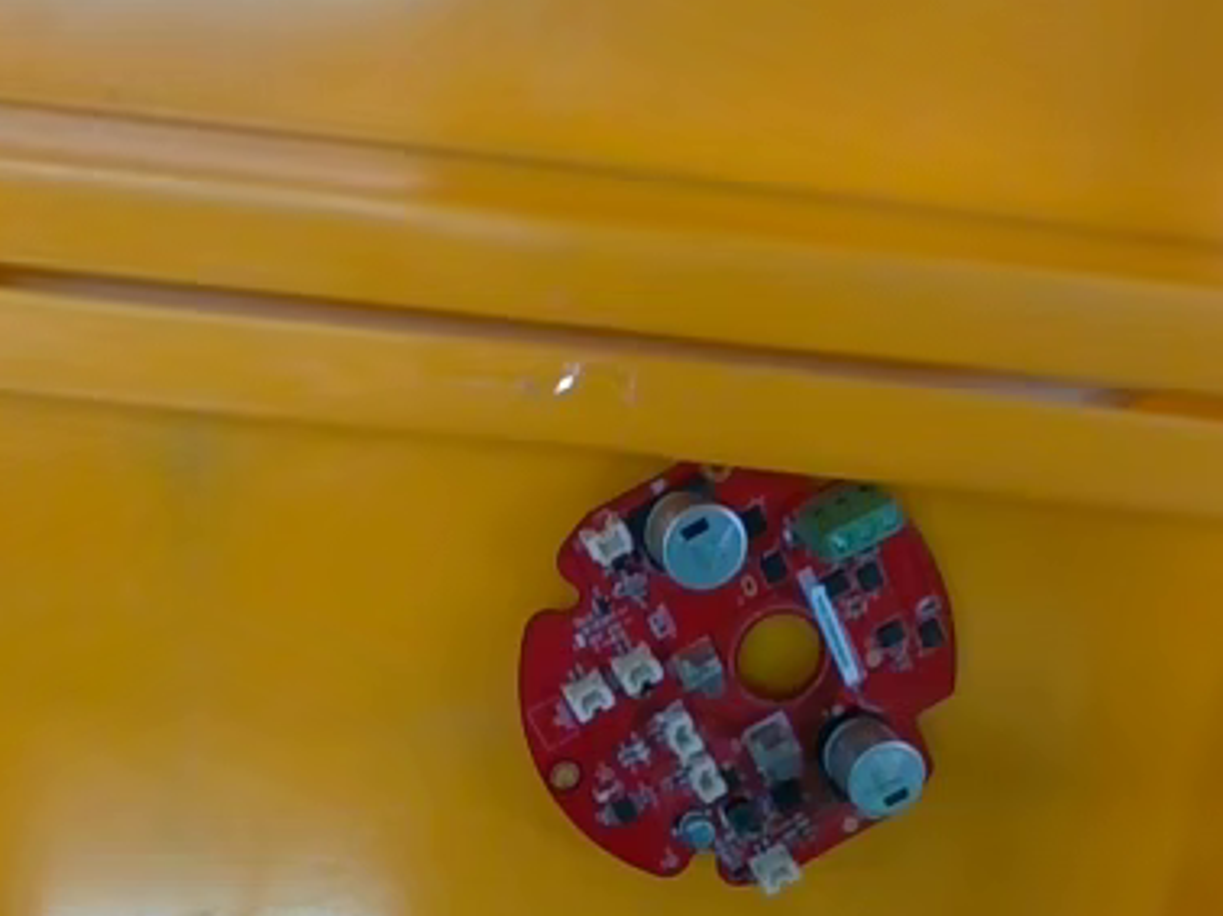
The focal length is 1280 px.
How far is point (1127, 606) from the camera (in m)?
0.265
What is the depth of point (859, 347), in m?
0.182
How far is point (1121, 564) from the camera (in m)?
0.262
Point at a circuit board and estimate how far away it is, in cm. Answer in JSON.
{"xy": [648, 713], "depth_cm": 25.6}
